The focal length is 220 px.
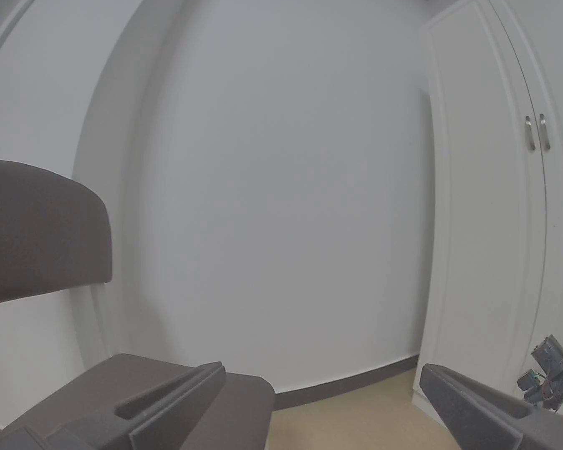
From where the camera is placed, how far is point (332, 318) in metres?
0.770

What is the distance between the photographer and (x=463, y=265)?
21.29 inches

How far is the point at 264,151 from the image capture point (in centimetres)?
74.1

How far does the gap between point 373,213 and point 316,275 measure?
35.5 cm

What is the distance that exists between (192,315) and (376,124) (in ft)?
3.435

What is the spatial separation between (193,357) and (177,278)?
0.276 meters

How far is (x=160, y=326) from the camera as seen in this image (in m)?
0.622

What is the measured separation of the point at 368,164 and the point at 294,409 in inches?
42.41

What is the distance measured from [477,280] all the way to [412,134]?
2.526 feet

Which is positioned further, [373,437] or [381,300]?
[381,300]

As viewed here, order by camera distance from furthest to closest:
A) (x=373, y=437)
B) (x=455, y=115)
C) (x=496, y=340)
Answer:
(x=455, y=115) → (x=373, y=437) → (x=496, y=340)

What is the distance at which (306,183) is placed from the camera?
0.772 m

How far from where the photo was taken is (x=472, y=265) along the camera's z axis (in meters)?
0.506

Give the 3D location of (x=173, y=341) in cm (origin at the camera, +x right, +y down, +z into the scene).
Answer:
(-37.5, 36.9, 62.8)

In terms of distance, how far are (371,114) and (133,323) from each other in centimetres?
121.3

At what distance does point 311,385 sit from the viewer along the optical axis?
72.8 centimetres

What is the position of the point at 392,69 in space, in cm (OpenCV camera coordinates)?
(52.9, -84.8, 92.3)

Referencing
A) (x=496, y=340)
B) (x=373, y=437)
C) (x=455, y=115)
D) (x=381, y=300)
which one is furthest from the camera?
(x=381, y=300)

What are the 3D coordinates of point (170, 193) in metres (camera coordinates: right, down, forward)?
(-0.348, -0.106, 0.662)

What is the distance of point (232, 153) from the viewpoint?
71.4 centimetres

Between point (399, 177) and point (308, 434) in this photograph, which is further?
point (399, 177)

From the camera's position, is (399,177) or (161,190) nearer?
(161,190)

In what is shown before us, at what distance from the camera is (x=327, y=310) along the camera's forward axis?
2.514ft
